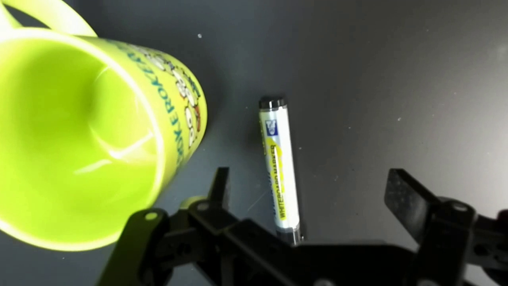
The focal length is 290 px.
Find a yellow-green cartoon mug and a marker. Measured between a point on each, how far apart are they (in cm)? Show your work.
Yellow-green cartoon mug: at (103, 104), depth ≈ 19.2 cm
Marker: at (274, 120), depth ≈ 18.5 cm
Difference across the image ≈ 11.3 cm
Depth difference = 19.2 - 18.5 = 0.7 cm
Total distance = sqrt(difference across the image^2 + depth difference^2) = sqrt(11.3^2 + 0.7^2) = 11.3 cm
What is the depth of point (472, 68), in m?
0.191
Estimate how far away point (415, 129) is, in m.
0.203
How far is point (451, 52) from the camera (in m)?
0.188
